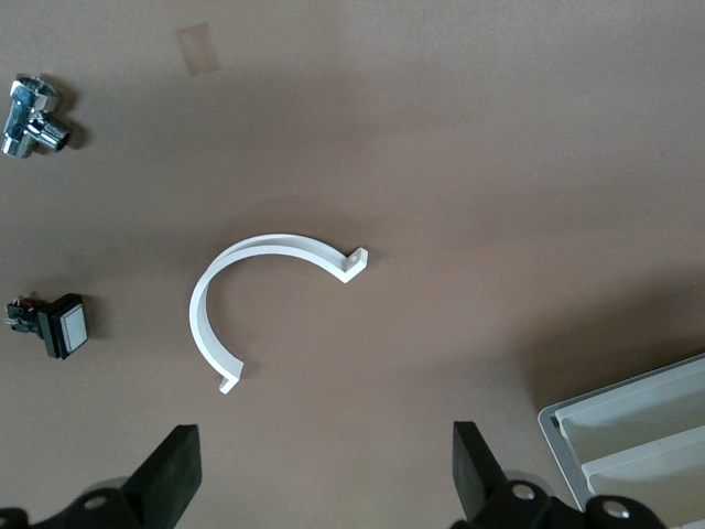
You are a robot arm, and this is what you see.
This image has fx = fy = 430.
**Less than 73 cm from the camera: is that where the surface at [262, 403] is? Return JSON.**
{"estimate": true}

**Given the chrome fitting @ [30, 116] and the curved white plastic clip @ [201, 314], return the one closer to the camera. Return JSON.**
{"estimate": "chrome fitting"}

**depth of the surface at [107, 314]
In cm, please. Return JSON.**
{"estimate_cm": 39.4}

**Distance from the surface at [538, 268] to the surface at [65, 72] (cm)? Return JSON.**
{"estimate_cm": 39.9}

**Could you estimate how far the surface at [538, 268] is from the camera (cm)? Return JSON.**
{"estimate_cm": 37.6}

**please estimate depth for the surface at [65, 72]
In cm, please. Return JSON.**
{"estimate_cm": 29.8}

